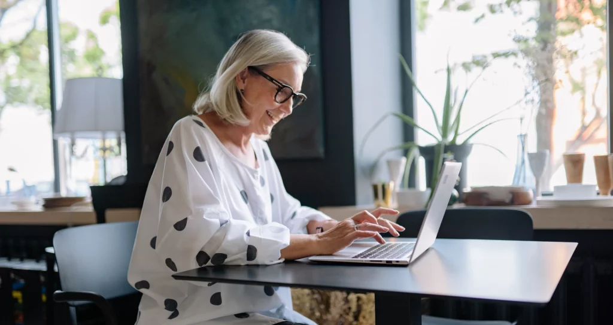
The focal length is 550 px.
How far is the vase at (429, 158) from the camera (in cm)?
225.8
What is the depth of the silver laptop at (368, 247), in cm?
118.0
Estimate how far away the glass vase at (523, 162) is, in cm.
221.9
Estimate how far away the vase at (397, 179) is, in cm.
234.0
